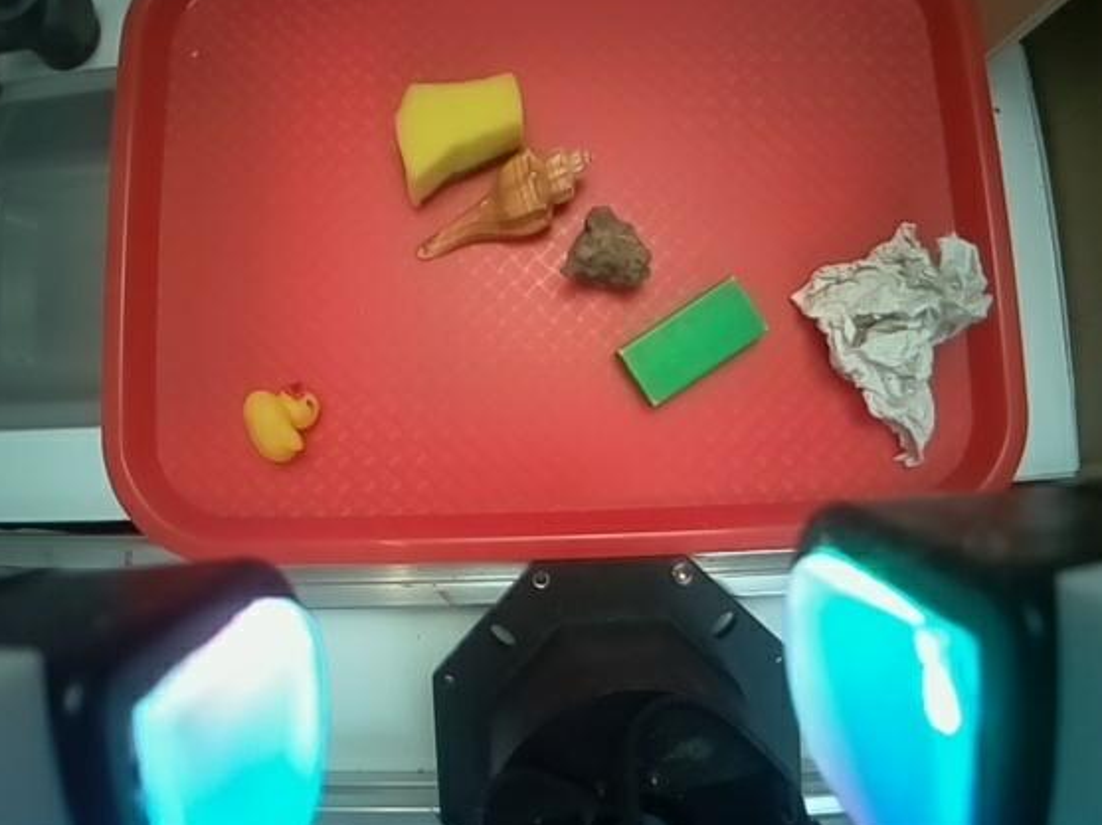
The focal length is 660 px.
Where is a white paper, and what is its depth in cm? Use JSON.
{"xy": [899, 327], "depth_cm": 27.1}
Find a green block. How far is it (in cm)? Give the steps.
Position in the image: (691, 339)
Endpoints: (634, 381), (752, 302)
Apparent size = √((752 - 634)² + (381 - 302)²) = 142 px
True size ≈ 6.2 cm
Depth = focal length × true size / apparent size = 660 × 6.2 / 142 = 28.8 cm
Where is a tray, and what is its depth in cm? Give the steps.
Position in the image: (551, 463)
Endpoints: (109, 249), (1004, 214)
Apparent size = √((1004 - 109)² + (249 - 214)²) = 896 px
True size ≈ 40.3 cm
Depth = focal length × true size / apparent size = 660 × 40.3 / 896 = 29.7 cm
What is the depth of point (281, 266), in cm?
29.1
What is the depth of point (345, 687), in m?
0.281
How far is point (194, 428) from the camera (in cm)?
28.5
